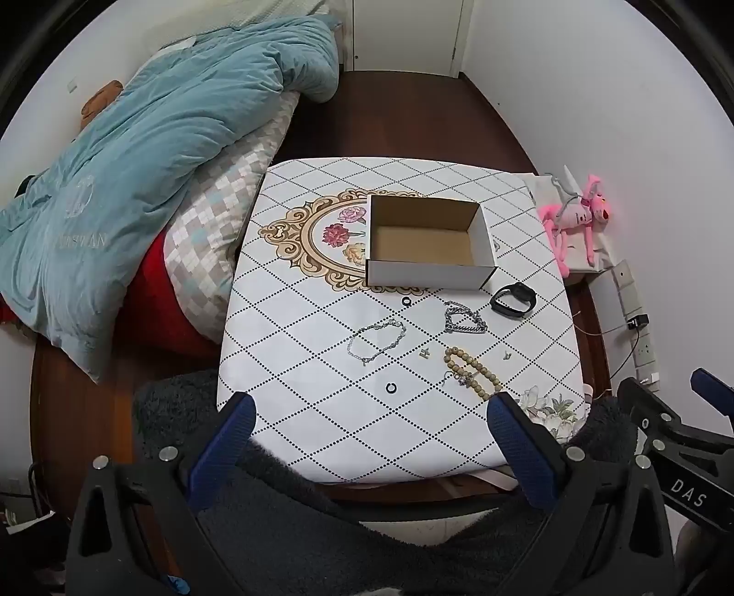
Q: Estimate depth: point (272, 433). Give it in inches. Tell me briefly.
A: The camera is 12.8 inches from point (272, 433).
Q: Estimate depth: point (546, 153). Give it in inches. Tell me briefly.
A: The camera is 37.1 inches from point (546, 153).
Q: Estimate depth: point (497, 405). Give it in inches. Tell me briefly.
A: The camera is 3.8 inches from point (497, 405).
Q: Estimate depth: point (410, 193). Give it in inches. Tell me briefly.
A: The camera is 18.9 inches from point (410, 193).
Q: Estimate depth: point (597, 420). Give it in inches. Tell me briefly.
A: The camera is 11.9 inches from point (597, 420).
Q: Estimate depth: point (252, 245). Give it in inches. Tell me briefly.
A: The camera is 17.0 inches from point (252, 245).
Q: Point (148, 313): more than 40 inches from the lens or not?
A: no
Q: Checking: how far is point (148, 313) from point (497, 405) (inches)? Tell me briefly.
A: About 23.1 inches, straight-line.
